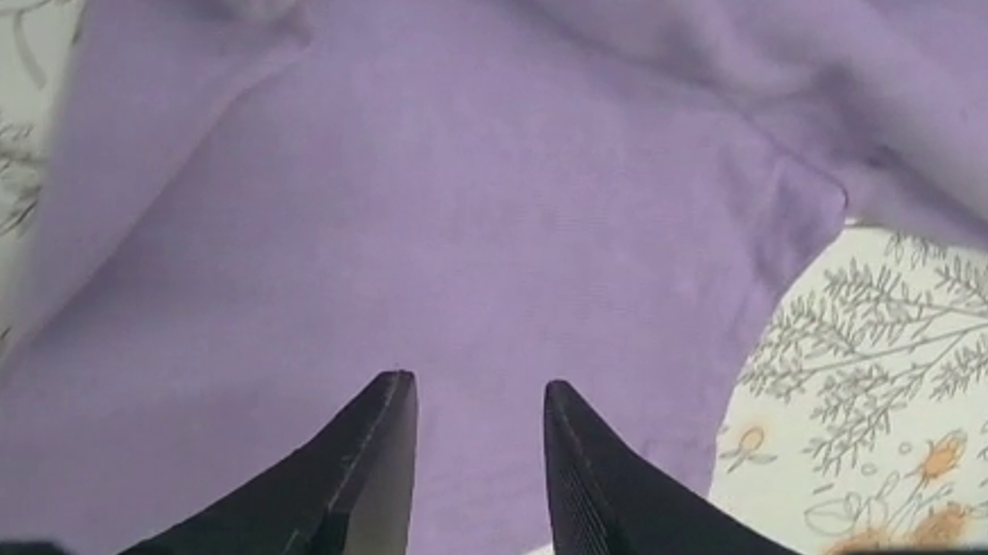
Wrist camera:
In this picture, how far from the camera is the floral cloth at (934,397)? In m, please. Just the number.
0.293
In this picture, how far from the camera is the lavender fabric at (501,53)? In m, please. Just the number.
0.189
How far should the hand move laterally to line up with the floral cloth at (934,397)? In m, please. Just the number. Use signs: + is right.
0.152
Work out how far left or right the lavender fabric at (501,53) is from the claw. In m, please. Just the number. Count right as positive.
0.005
